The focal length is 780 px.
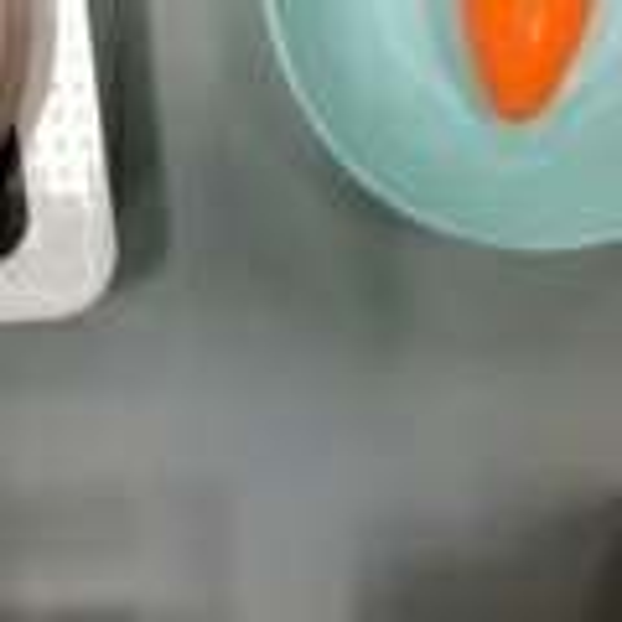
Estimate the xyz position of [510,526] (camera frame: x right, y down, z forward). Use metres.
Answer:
(0.055, 0.060, 0.249)

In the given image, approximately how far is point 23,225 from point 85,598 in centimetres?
13.0

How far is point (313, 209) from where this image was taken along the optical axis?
223 millimetres

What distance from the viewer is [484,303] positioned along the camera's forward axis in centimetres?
23.0

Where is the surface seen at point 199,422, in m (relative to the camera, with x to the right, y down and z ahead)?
(-0.042, 0.027, 0.241)

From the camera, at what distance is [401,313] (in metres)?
0.231

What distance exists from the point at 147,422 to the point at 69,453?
1.05 inches

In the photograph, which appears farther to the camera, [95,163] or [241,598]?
[241,598]

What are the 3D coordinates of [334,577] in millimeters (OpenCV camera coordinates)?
(-1, 79, 255)

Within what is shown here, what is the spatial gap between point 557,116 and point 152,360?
5.29 inches

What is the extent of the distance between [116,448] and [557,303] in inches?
5.52

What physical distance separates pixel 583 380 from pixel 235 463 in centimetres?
10.9

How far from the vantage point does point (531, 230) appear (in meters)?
0.184

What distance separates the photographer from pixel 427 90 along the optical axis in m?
0.213

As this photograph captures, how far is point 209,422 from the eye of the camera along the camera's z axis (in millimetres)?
241

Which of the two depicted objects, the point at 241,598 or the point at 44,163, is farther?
the point at 241,598

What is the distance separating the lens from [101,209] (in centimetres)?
19.0

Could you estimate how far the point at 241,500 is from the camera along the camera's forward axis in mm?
248

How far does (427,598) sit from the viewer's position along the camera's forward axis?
257 mm

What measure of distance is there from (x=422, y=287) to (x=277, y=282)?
4.2 cm
